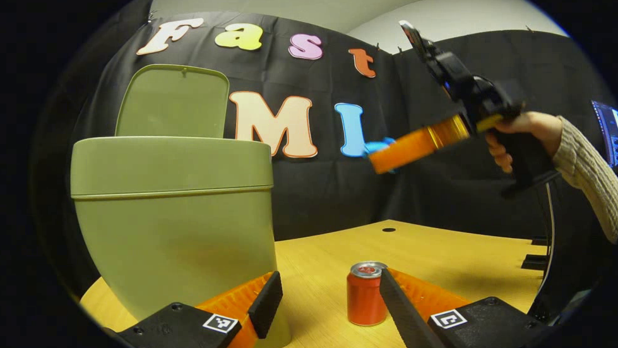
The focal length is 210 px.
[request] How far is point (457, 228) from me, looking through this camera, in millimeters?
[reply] Close to 703 millimeters.
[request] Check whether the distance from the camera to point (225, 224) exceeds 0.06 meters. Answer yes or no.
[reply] yes
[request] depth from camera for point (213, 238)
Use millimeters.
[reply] Roughly 135 millimeters from the viewpoint.
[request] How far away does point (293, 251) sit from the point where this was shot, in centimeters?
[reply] Maybe 59.0 centimeters.
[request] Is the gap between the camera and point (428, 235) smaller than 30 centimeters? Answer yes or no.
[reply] no
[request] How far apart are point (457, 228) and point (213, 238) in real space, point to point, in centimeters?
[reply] ~96.0 centimeters
